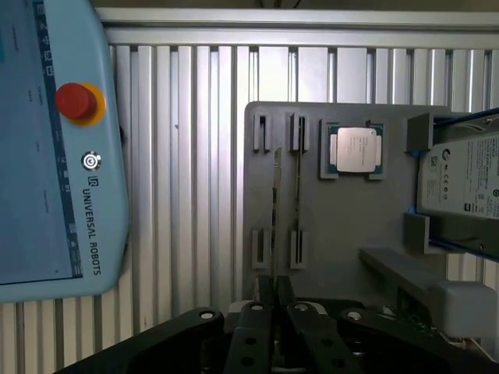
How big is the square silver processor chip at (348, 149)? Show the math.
Real size ≈ 4.3 cm
Endpoints: (331, 149), (376, 149)
Size in pixels = 376 - 331 = 45 px
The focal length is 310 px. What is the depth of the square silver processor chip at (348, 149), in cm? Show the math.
Depth = focal length * real size / size in pixels = 310 * 4.3 / 45 = 29.6 cm
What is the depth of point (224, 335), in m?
0.100
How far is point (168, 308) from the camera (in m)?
0.313
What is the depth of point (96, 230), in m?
0.275
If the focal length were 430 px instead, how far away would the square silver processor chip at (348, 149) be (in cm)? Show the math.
Depth = focal length * real size / size in pixels = 430 * 4.3 / 45 = 41.1 cm
